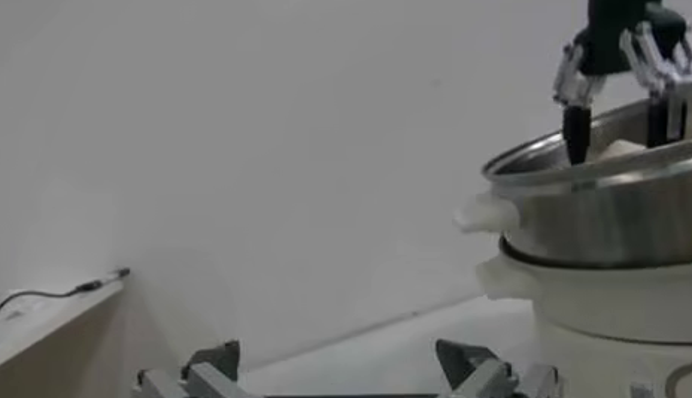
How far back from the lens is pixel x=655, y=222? I'd estimate 30.5 centimetres.
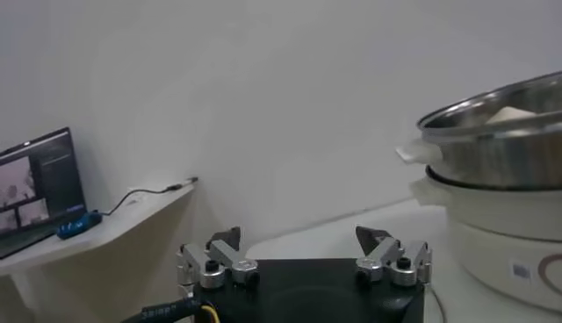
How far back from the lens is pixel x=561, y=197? I'd estimate 25.6 centimetres.
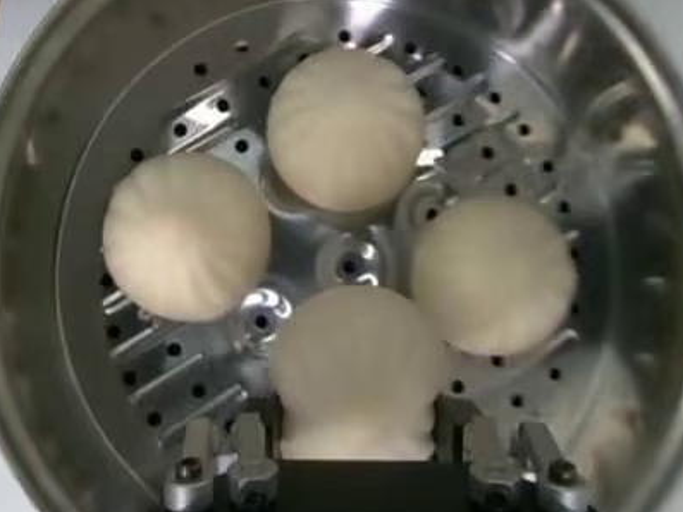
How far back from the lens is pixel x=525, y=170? I'd estimate 30.4 centimetres.
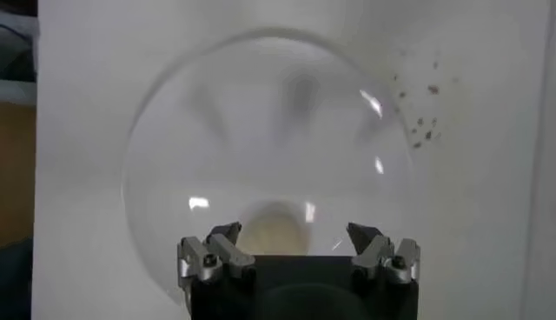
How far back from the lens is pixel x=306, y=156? I'd estimate 33.7 centimetres.
